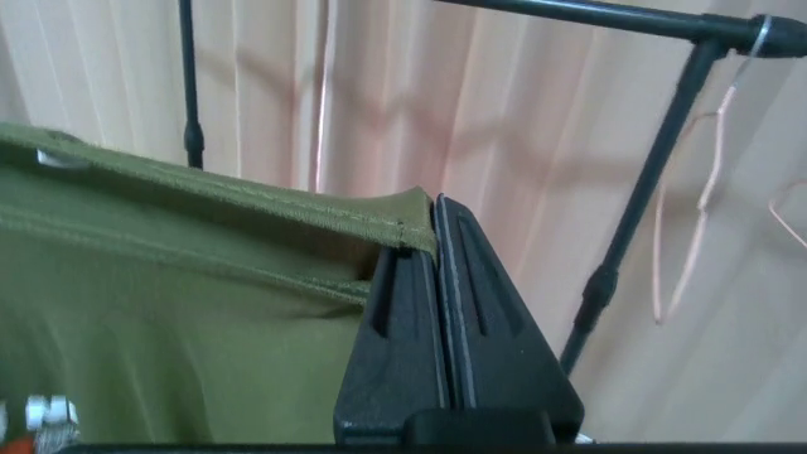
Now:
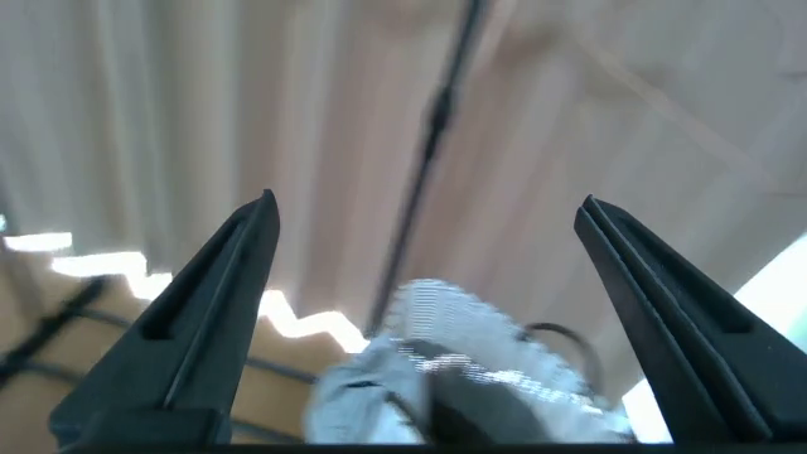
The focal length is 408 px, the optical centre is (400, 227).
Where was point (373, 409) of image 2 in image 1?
out of view
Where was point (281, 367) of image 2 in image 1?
out of view
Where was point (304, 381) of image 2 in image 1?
out of view
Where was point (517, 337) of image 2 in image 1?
out of view
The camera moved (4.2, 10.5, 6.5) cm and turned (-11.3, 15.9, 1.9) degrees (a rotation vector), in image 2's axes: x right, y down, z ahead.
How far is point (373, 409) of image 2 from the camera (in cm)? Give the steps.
Match in image 1: out of view, so can't triangulate
Depth ~ 53.5 cm
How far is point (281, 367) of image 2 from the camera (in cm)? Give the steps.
Match in image 1: out of view, so can't triangulate
Depth ~ 99.5 cm
